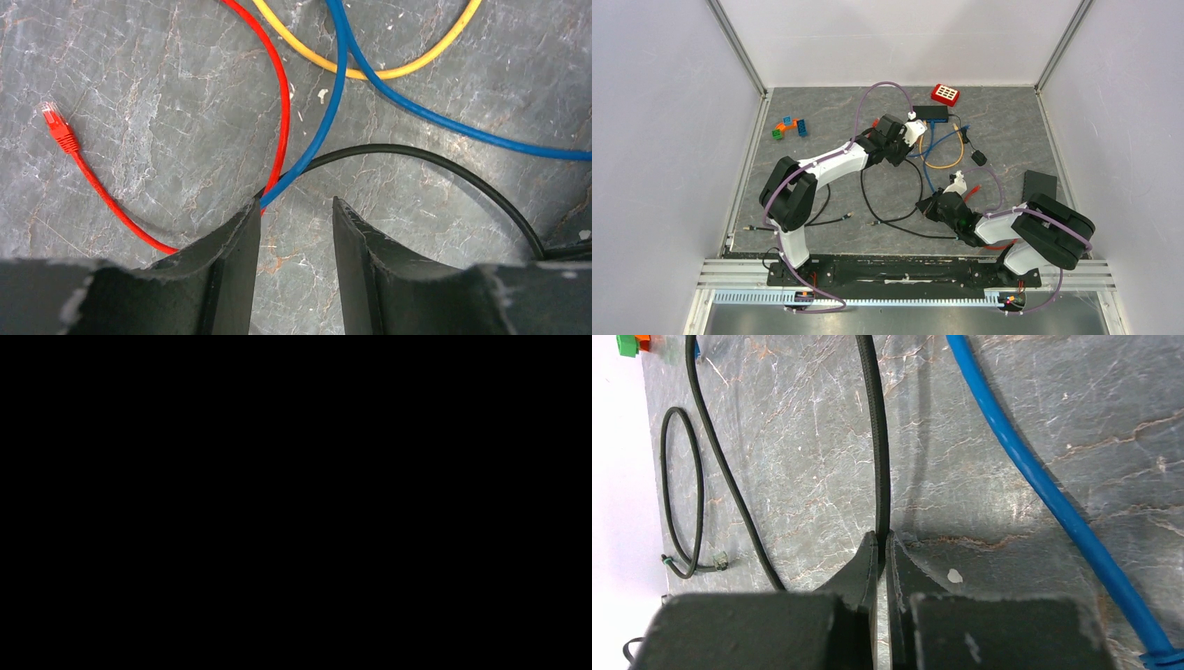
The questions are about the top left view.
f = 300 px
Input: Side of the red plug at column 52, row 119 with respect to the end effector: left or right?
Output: Left.
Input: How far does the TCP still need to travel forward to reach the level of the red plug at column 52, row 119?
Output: 114 millimeters.
